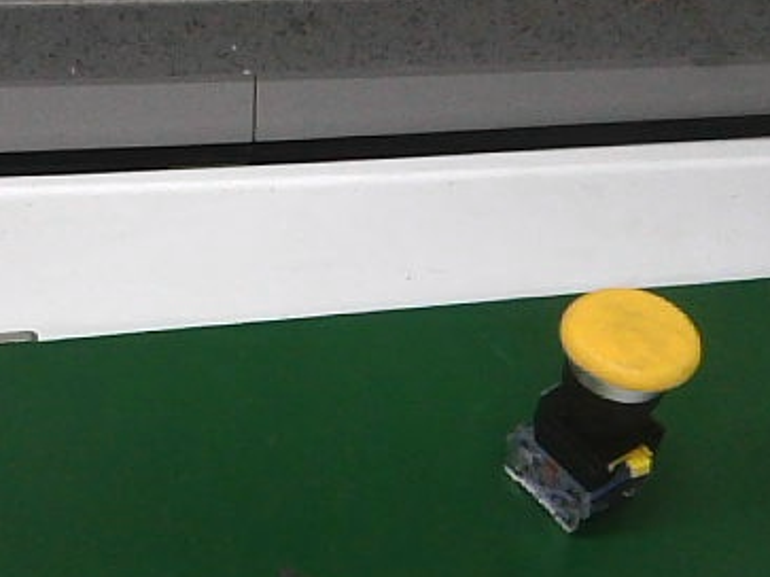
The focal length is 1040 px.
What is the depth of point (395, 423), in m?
0.362
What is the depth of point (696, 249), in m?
0.526
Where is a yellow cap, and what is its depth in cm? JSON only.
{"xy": [631, 338], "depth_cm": 28.7}
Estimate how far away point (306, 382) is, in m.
0.373
